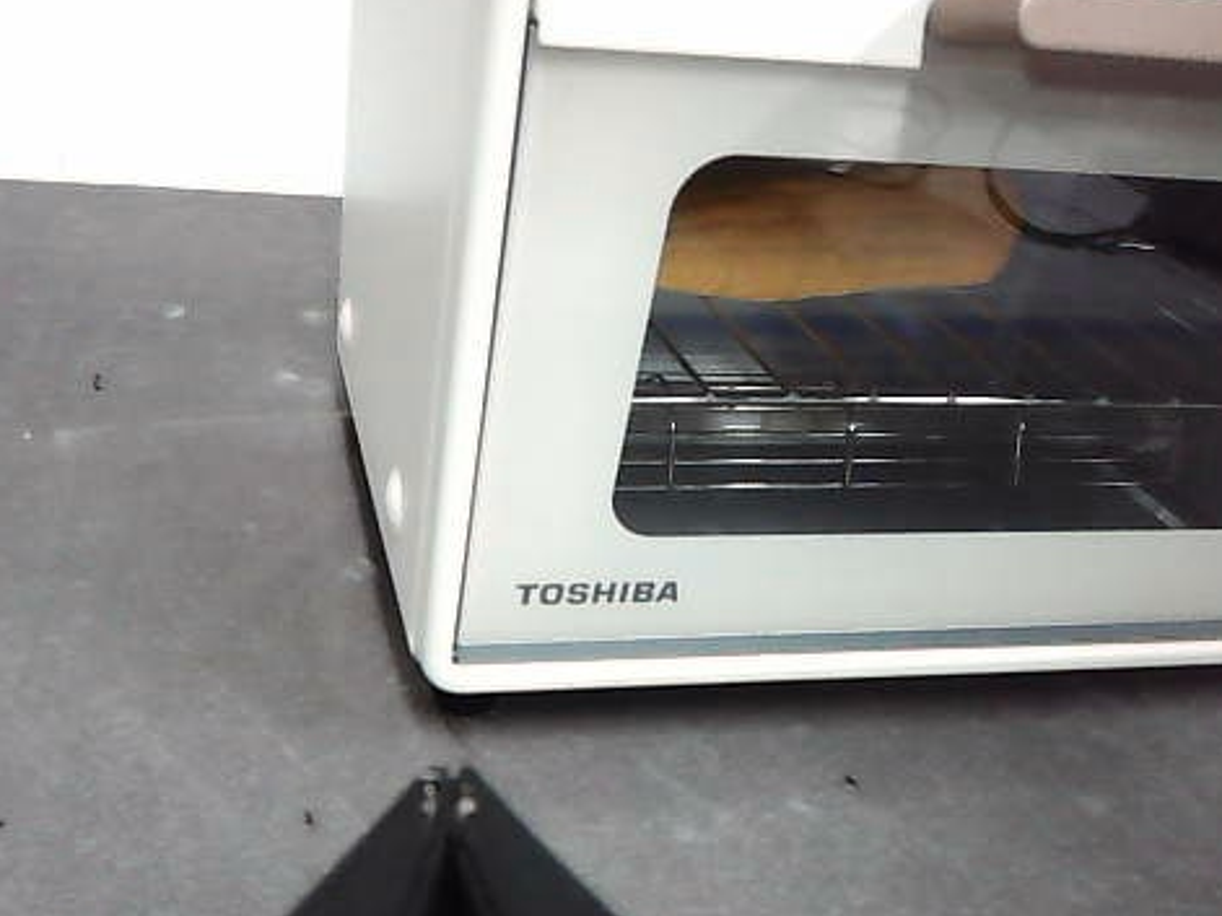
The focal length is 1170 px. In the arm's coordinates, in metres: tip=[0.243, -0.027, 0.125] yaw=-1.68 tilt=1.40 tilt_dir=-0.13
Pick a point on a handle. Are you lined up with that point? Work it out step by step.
Handle: at (1036, 11)
Spot straight below the gripper: below the image
Gap right in the image ≈ 0.089 m
Gap up in the image ≈ 0.124 m
Image right, in the arm's axes = (cos(yaw), sin(yaw)) = (cos(-1.68), sin(-1.68)) = (-0.109, -0.994)
Image up, in the arm's axes = (-sin(yaw), cos(yaw)) = (0.994, -0.109)
Move = gap right * image right + gap up * image up = 0.089 * (-0.109, -0.994) + 0.124 * (0.994, -0.109) = (0.114, -0.102) m
Target = tip + move = (0.243, -0.027) + (0.114, -0.102) = (0.357, -0.129) m
Length of the move = sqrt(0.114^2 + (-0.102)^2) = 0.153 m
Lined up (within 0.02 m)? 0.153 >= 0.02, so no
